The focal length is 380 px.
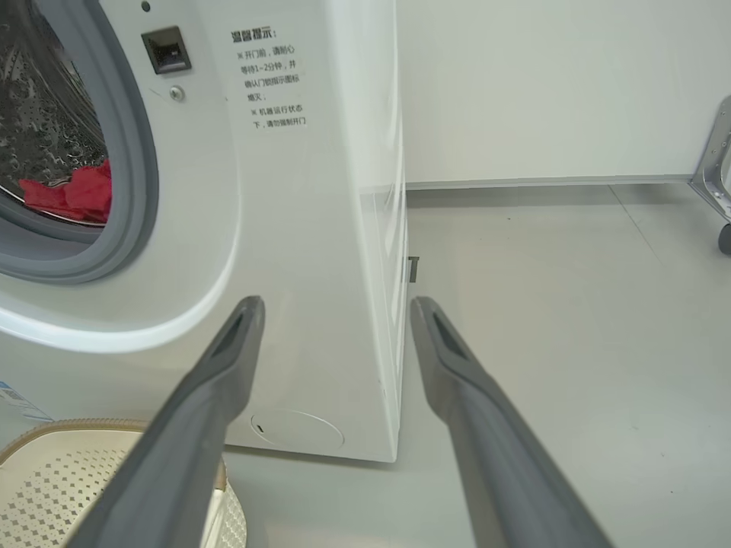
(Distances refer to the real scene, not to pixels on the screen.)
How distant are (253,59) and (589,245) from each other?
74.2 centimetres

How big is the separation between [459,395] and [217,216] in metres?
0.22

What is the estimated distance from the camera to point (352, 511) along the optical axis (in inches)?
15.96

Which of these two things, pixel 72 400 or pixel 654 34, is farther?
pixel 654 34

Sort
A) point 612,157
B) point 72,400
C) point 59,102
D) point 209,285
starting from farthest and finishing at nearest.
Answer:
point 612,157 > point 59,102 > point 72,400 > point 209,285

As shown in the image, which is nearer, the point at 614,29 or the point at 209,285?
the point at 209,285

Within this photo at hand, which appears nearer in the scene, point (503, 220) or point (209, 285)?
point (209, 285)

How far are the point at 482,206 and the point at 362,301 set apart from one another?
0.72 meters

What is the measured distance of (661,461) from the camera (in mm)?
420

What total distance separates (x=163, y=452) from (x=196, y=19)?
20.6cm

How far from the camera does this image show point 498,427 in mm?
71

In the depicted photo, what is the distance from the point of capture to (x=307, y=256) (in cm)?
24.6

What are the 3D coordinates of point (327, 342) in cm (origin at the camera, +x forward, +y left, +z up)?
(29.9, 3.1, -5.5)

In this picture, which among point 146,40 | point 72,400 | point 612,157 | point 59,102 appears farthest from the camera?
point 612,157

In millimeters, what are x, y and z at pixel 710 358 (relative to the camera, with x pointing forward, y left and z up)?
(520, -457, -113)

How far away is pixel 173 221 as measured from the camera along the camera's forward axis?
261 mm

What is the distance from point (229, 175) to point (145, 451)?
204 mm

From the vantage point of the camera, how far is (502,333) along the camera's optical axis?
599 mm

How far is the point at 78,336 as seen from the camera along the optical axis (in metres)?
0.34

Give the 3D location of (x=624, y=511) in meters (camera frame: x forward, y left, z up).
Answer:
(0.384, -0.266, -0.243)

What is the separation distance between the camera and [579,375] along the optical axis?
524mm

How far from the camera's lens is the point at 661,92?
687 mm

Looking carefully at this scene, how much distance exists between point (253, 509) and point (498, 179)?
748 millimetres
